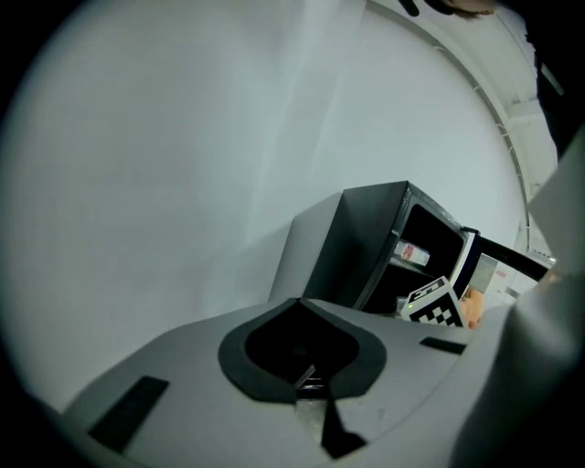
depth of the fridge at pixel (366, 242):
0.320 m
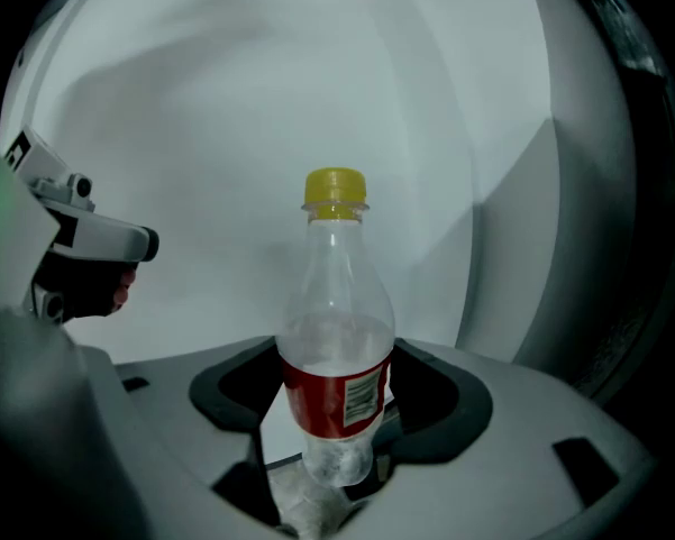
depth of pixel (260, 236):
0.267 m
